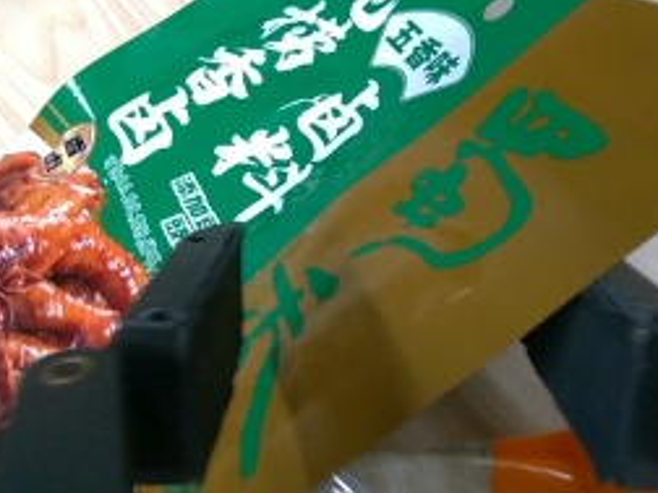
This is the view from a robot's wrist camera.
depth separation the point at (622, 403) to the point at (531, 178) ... 27 millimetres
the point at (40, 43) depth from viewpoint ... 209 millimetres
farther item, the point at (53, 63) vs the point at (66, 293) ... the point at (53, 63)
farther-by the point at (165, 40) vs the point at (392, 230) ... 87 millimetres
